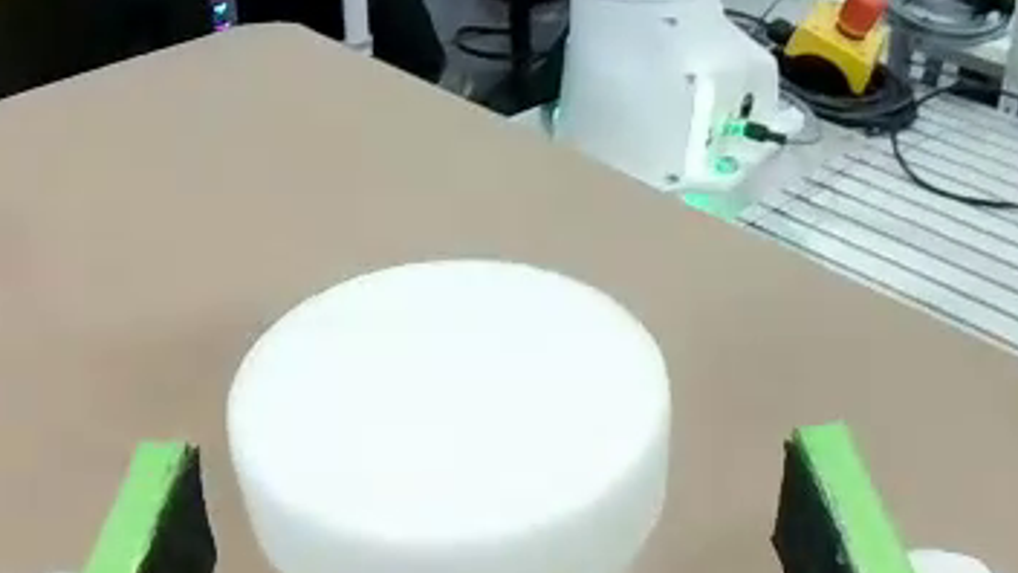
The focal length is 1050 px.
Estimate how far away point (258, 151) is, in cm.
56.9
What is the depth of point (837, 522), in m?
0.122
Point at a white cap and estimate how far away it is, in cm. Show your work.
Pixel: (446, 423)
Endpoints: (238, 467), (666, 420)
Apparent size = sqrt((666 - 238)^2 + (467 - 420)^2) = 431 px
Real size ≈ 4.9 cm
Depth = focal length * real size / apparent size = 1050 * 4.9 / 431 = 11.9 cm
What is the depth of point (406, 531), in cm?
10.2
